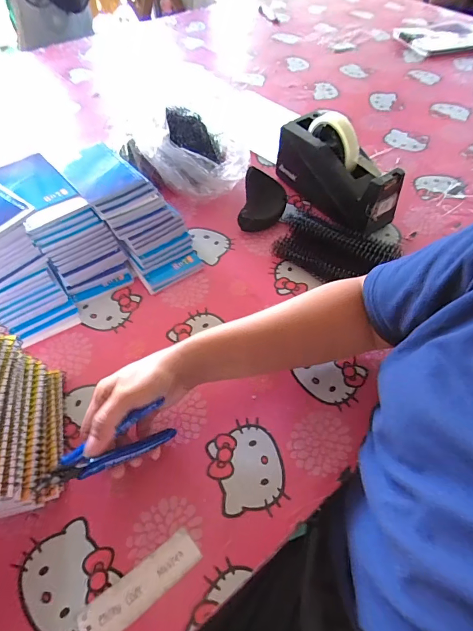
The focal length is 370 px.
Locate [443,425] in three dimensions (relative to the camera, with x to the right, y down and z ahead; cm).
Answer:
(12.7, 6.7, 22.7)

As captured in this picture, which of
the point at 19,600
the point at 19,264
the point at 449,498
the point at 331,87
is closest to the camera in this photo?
the point at 449,498

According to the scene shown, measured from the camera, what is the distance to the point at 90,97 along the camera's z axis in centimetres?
83.6

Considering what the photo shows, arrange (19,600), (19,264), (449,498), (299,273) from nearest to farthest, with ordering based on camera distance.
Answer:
(449,498)
(19,600)
(19,264)
(299,273)

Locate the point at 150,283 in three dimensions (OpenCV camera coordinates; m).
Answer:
(-0.116, -0.043, 0.497)

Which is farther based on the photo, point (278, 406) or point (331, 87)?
point (331, 87)

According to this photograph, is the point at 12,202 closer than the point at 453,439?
No

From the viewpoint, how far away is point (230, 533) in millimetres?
341

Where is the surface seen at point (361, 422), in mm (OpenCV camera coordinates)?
(134, 116, 399)

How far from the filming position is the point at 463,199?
611mm

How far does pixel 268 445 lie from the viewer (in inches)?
15.19

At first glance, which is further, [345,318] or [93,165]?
[93,165]

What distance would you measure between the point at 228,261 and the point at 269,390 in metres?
0.21

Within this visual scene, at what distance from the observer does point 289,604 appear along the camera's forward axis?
1.436ft

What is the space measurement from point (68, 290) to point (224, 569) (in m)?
0.36

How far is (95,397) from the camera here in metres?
0.34

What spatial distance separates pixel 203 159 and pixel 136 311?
0.792 feet

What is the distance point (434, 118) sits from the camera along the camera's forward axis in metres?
0.78

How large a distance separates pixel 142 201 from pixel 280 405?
1.032ft

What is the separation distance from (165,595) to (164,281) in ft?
1.12

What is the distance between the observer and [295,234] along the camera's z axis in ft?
1.74

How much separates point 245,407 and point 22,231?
326 mm

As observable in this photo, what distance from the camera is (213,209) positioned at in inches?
23.88
